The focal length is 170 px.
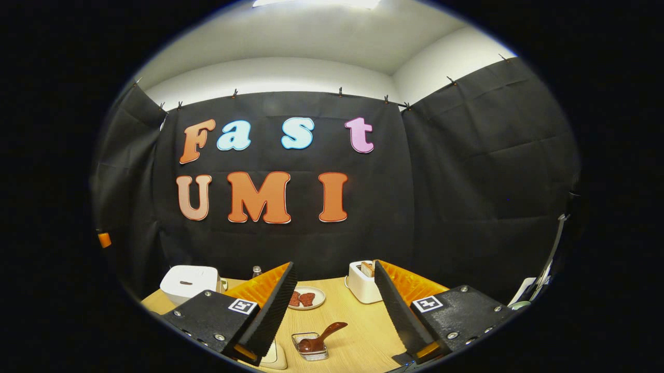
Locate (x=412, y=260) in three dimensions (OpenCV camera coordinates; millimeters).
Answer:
(545, 560, 989)

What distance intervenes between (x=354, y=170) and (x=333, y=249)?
0.55 meters

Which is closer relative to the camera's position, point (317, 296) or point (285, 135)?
point (317, 296)

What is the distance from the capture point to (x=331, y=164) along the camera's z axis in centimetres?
96.1

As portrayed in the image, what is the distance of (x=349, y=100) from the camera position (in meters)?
1.05

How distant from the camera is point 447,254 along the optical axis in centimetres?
72.1

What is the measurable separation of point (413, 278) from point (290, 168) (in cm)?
88.1

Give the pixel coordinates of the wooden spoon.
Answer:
[318, 342]

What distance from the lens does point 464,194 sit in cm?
69.1

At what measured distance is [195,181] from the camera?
2.476 ft

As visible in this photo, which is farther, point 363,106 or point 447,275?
point 363,106

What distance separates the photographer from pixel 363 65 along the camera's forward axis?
5.203ft

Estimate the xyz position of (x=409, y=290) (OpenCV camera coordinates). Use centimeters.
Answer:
(5.2, 8.0, 8.8)

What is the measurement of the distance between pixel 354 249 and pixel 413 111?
3.985 ft

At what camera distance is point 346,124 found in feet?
3.32

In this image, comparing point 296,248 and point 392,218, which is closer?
point 296,248

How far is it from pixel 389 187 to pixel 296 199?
0.58 metres

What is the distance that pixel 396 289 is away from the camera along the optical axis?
92mm
